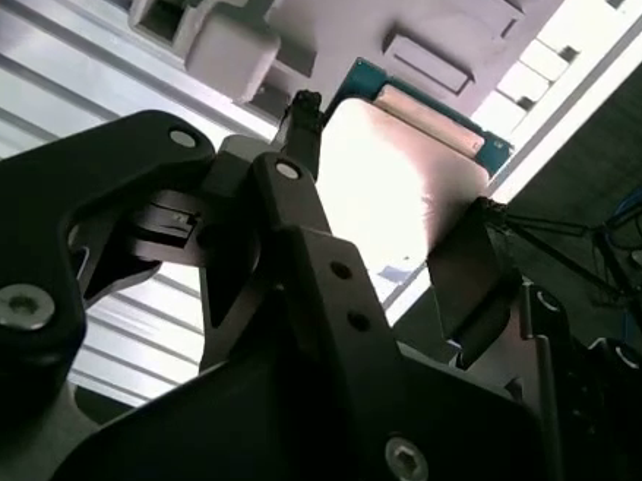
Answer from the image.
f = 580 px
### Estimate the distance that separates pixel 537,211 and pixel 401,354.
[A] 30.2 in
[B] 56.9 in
[B] 56.9 in

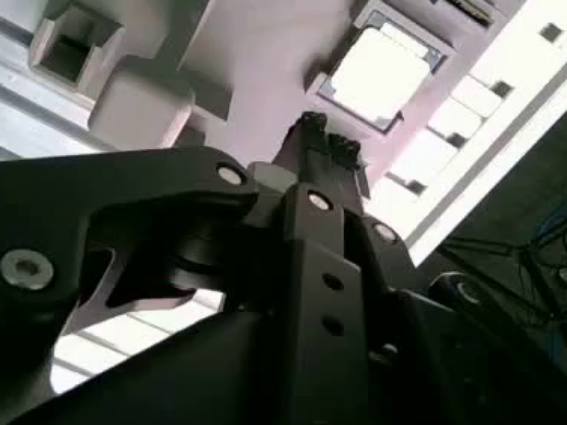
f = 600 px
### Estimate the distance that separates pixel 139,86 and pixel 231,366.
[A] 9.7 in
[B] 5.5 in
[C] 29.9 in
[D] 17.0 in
[B] 5.5 in

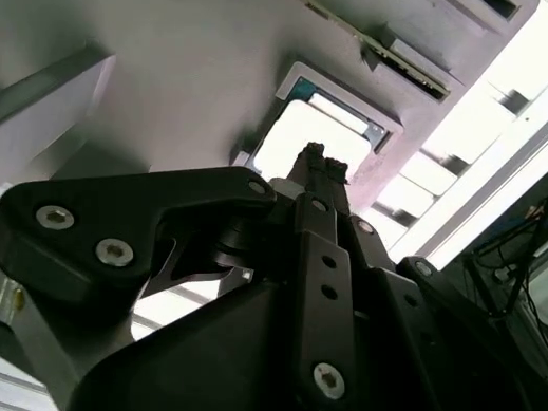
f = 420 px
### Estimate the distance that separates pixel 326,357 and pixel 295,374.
0.3 in

